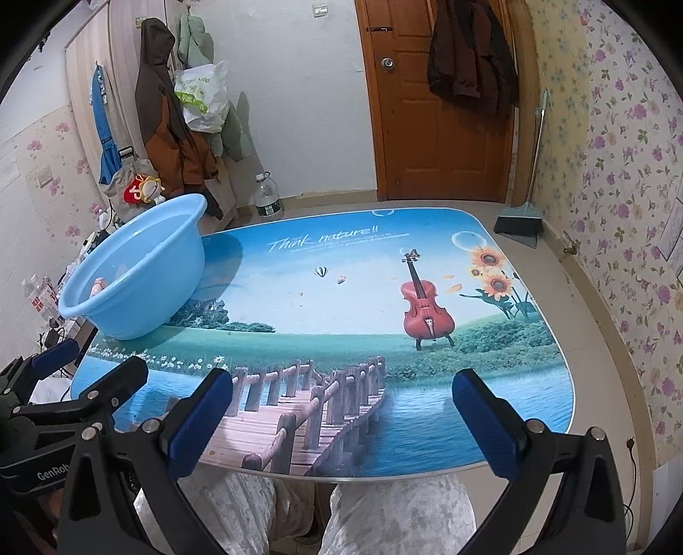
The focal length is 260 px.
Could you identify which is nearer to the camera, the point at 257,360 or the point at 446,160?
the point at 257,360

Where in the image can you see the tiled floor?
[598, 341]

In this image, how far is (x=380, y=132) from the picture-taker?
1.326 m

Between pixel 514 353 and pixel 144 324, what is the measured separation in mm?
374

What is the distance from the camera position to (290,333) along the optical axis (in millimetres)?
237

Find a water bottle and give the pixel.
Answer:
[267, 197]

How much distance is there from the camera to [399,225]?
359 mm

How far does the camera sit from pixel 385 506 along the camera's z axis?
6.11 inches

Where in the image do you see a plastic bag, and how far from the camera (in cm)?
[200,100], 77.8 cm

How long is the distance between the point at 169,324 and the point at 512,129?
1.856 metres

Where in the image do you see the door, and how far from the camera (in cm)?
(439,106), 115.7 cm

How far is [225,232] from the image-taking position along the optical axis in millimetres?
425

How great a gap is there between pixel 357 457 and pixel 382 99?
63.13 inches

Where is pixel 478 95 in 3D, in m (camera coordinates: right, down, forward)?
(0.680, -0.986, 0.892)

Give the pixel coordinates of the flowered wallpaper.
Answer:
(618, 170)

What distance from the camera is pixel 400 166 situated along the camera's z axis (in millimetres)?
1463

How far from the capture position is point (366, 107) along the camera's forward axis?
1.234m

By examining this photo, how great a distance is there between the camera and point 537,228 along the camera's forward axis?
44.32 inches

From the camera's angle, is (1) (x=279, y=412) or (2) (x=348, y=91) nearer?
(1) (x=279, y=412)

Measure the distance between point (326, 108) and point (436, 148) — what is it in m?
0.701

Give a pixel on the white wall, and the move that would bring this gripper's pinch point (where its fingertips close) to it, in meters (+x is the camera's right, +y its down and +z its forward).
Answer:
(298, 106), offset (-0.259, -1.136, 1.118)

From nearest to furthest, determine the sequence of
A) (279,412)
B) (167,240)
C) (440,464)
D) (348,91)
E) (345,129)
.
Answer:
(440,464), (279,412), (167,240), (348,91), (345,129)

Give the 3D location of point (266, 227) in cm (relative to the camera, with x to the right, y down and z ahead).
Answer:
(-12.5, -10.8, 40.9)
